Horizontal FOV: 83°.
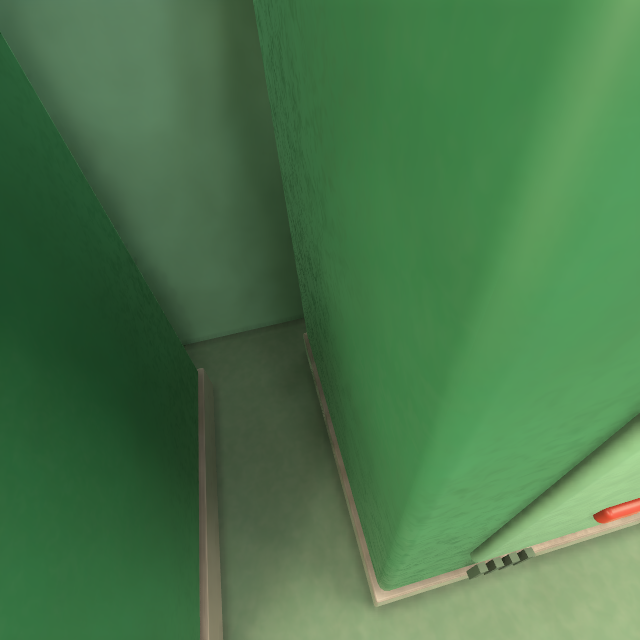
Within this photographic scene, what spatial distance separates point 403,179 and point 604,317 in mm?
161

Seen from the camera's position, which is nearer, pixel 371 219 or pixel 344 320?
pixel 371 219

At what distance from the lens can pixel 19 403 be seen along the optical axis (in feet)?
2.095

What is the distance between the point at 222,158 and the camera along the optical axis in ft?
5.022

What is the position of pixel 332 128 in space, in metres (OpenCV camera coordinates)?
(0.015, -0.236, 0.443)

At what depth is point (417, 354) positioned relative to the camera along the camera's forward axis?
32.8cm

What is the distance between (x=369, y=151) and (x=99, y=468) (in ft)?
2.946

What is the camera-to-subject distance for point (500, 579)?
1361 millimetres

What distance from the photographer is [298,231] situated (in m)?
1.151

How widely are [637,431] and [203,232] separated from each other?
173.3cm

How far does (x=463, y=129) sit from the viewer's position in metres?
0.185

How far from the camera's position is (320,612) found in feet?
4.386

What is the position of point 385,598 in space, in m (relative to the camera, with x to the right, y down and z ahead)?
(0.221, 0.939, 1.209)

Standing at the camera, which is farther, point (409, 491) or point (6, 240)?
point (6, 240)

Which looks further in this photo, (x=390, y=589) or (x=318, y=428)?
(x=318, y=428)

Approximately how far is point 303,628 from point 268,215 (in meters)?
1.717

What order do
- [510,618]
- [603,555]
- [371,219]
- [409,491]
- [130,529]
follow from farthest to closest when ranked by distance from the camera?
[603,555], [510,618], [130,529], [409,491], [371,219]

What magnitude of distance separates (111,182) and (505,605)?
7.364ft

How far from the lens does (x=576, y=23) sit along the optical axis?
117mm

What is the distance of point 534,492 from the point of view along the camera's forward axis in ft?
1.846

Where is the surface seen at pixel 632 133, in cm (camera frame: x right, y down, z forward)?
(11.2, -6.7, 12.9)

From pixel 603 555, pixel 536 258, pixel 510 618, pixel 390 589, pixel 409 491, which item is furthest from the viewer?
pixel 603 555

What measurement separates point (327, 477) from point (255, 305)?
3.465 feet
